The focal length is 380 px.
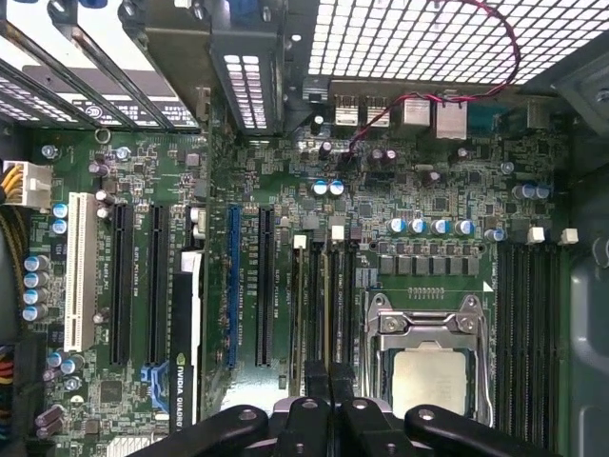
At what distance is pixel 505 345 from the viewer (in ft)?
0.732

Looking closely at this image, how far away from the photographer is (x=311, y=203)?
22.2cm

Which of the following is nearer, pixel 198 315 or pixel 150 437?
pixel 198 315

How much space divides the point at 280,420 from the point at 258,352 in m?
0.109

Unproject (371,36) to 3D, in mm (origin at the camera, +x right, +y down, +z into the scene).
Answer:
(27, -79, 149)

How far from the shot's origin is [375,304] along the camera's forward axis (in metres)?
0.222

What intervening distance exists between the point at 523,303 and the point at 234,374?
177mm

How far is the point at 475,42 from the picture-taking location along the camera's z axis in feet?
0.495

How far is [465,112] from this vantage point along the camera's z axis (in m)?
0.198

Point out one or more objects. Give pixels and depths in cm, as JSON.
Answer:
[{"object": "dark card", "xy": [185, 344], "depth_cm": 14.9}, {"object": "ram", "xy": [327, 305], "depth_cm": 21.5}]

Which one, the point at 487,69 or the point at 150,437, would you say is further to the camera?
the point at 150,437

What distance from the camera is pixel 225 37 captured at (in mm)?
114

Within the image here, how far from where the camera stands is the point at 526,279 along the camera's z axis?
0.744 ft

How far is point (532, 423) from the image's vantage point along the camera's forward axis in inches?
8.83

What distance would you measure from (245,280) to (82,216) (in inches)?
3.72

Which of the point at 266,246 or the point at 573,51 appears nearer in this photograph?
the point at 573,51

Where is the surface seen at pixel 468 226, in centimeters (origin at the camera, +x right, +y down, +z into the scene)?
(9.7, -0.5, 21.9)

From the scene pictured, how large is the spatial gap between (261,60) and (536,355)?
0.737 ft
